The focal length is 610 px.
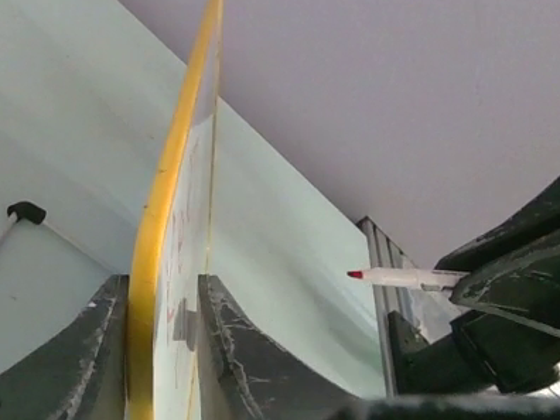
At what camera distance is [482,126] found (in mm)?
851

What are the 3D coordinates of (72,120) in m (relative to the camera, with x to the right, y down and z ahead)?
(-0.172, -0.074, 0.483)

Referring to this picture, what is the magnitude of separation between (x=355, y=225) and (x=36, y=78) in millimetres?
552

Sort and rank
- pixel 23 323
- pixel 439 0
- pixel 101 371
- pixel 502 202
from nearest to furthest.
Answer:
pixel 101 371 < pixel 23 323 < pixel 439 0 < pixel 502 202

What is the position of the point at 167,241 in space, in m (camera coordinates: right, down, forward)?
(-0.029, 0.008, 0.150)

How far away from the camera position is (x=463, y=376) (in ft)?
2.051

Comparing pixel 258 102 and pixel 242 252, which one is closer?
pixel 242 252

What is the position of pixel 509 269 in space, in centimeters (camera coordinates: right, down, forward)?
(10.8, 2.9, 31.7)

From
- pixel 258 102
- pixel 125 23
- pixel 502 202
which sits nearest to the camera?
pixel 125 23

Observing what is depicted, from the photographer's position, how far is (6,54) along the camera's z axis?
18.53 inches

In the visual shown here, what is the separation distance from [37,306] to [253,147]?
0.473m

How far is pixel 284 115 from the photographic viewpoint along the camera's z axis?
849 mm

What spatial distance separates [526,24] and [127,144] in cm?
52.5

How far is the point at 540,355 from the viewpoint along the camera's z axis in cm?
59.2

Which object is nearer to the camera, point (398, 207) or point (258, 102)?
point (258, 102)

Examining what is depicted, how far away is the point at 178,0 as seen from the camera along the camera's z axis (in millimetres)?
783

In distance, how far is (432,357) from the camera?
25.44 inches

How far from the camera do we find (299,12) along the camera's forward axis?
0.788 m

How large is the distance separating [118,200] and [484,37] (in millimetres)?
539

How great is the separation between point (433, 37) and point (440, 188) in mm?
210

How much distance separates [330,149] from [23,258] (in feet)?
1.898

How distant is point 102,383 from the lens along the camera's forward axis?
0.077 metres
